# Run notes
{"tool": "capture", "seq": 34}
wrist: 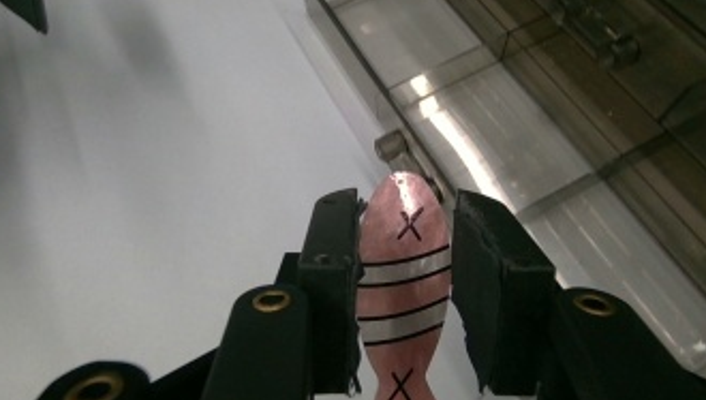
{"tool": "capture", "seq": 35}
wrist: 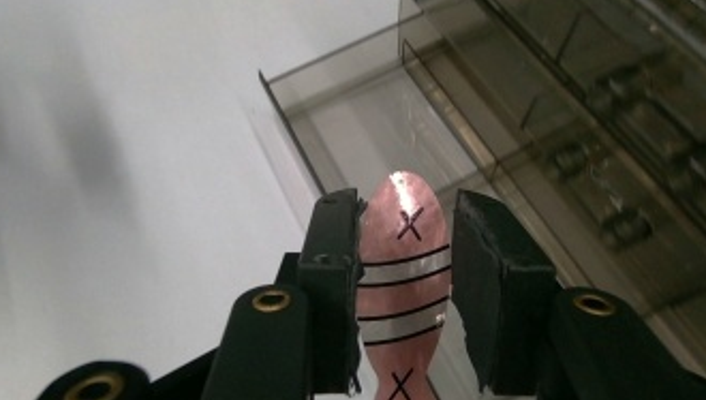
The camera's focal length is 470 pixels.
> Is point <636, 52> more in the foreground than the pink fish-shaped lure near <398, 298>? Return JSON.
{"answer": false}
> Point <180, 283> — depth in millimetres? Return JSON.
{"answer_mm": 184}
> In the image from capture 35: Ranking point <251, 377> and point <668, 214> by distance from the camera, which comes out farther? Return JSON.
{"answer": "point <668, 214>"}
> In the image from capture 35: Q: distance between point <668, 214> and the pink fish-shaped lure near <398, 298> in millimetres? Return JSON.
{"answer_mm": 81}
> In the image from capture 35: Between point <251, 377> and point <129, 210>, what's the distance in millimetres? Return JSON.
{"answer_mm": 170}
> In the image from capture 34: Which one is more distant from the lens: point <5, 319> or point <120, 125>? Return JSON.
{"answer": "point <120, 125>"}
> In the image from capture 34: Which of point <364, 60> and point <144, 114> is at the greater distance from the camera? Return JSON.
{"answer": "point <144, 114>"}
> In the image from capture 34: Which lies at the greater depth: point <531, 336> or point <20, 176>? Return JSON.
{"answer": "point <20, 176>"}
